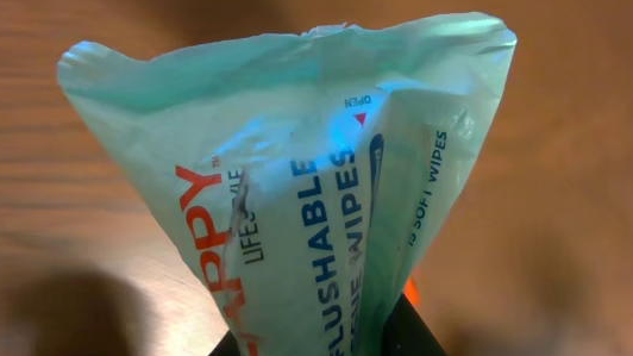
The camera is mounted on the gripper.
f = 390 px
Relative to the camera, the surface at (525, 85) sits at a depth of 11in.
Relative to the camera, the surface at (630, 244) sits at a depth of 14in.
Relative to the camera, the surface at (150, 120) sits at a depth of 3in.
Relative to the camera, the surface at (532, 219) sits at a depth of 12in.
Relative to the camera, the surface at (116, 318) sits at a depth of 9in.
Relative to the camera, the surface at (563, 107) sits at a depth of 12in.
